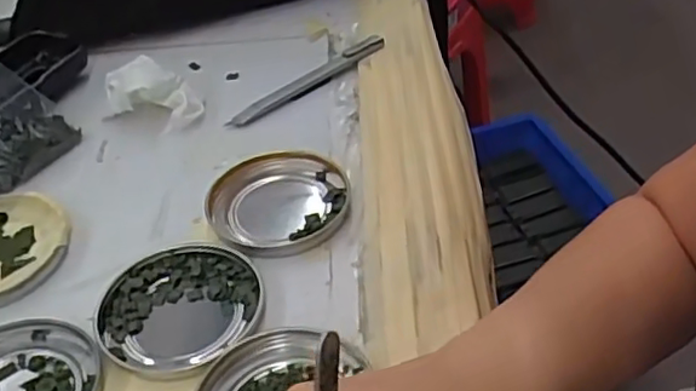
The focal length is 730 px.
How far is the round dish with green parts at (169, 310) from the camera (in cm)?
36.1
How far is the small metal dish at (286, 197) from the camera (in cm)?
41.3
